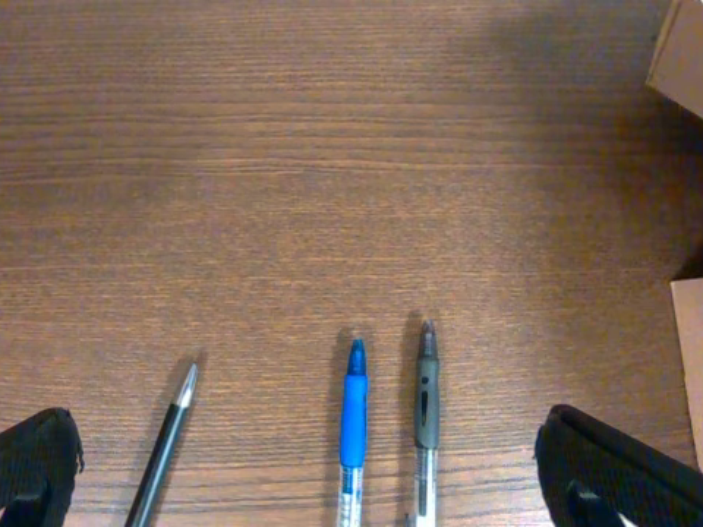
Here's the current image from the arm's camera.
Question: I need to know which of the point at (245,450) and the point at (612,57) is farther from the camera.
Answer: the point at (612,57)

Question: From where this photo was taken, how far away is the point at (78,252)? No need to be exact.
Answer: 23 cm

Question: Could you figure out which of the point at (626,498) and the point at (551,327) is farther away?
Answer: the point at (551,327)

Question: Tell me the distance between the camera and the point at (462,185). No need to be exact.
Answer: 24 cm

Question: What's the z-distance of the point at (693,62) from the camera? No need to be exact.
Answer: 21 cm

